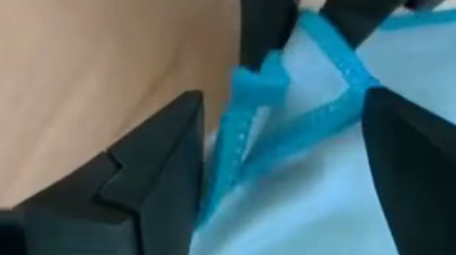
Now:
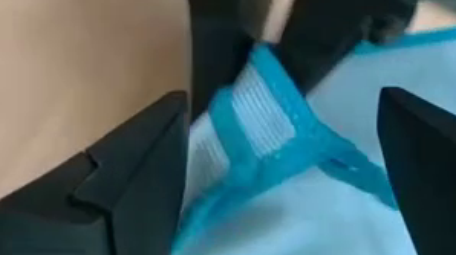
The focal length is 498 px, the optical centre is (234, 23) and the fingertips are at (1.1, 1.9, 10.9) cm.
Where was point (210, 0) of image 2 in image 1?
out of view
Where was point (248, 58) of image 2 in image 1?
[297, 23]
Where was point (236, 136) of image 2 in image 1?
[276, 100]
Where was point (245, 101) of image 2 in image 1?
[295, 63]
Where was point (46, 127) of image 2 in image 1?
[82, 88]
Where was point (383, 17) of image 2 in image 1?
out of view
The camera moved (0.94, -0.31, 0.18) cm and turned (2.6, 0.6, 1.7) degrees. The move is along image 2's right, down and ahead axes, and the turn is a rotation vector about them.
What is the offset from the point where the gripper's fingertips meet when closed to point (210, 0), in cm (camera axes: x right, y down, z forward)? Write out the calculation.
In image 1: out of view, so can't triangulate
Depth by eye ~ 14.2 cm
Right of the camera = (x - centre x) * depth / focal length = (210 - 234) * 14.2 / 498 = -0.7 cm
Down from the camera = (y - centre y) * depth / focal length = (0 - 23) * 14.2 / 498 = -0.7 cm
Offset = (right, down, depth) - fingertips = (-0.7, -0.7, 14.2) - (1.1, 1.9, 10.9) = (-1.8, -2.6, 3.3) cm
Between the fingers? no
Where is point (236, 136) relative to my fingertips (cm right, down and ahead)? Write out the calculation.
In image 1: (276, 100)
Lens distortion: small
With the camera's turn undone = (276, 100) rotated by (-2.6, -0.6, -1.7) degrees = (274, 122)
Parallax in x = 274 - 236 = 38 px
Pixels from centre = 274 - 234 = 40 px
Depth = (focal length * move right - pixels from centre * move ahead) / parallax = (498 * 0.94 - 40 * 0.18) / 38 = (468.12 - 7.2) / 38 = 460.92 / 38 = 12.1 cm
Right of the camera = (x - centre x) * depth / focal length = (236 - 234) * 12.1 / 498 = 0.0 cm
Down from the camera = (y - centre y) * depth / focal length = (136 - 23) * 12.1 / 498 = 2.7 cm
Offset = (right, down, depth) - fingertips = (0.0, 2.7, 12.1) - (1.1, 1.9, 10.9) = (-1.1, 0.8, 1.2) cm
Between the fingers? maybe
